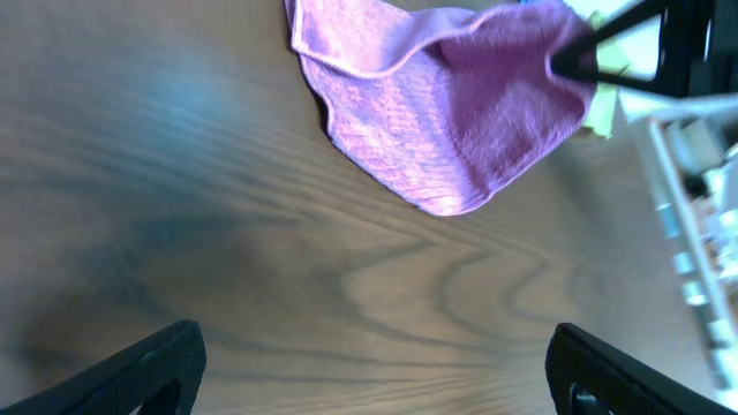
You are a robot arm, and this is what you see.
Estimate the camera's range to the violet-purple microfibre cloth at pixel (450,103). Use mm. Answer in a sentence.
Answer:
Its depth is about 327 millimeters.
in gripper frame, up/down to the violet-purple microfibre cloth (mm)? Tell me briefly.
Answer:
11 millimeters up.
how far left or right do the fingers have to go to be in line with the violet-purple microfibre cloth
Use mm. Tell me briefly.
Answer:
From here, 69 millimeters to the right.
